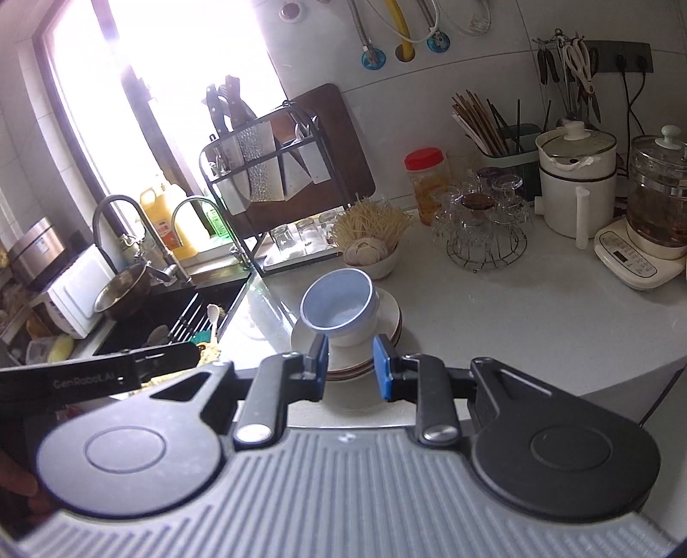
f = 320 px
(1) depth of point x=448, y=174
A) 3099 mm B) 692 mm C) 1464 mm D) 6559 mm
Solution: B)
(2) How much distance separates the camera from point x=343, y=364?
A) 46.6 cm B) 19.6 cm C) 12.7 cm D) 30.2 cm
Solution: A)
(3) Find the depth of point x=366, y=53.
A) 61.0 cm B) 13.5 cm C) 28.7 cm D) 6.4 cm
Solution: A)
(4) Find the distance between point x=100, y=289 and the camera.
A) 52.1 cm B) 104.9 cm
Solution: B)
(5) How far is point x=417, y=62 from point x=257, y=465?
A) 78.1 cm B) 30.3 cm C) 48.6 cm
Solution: A)
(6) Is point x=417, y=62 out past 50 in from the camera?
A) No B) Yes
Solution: A)
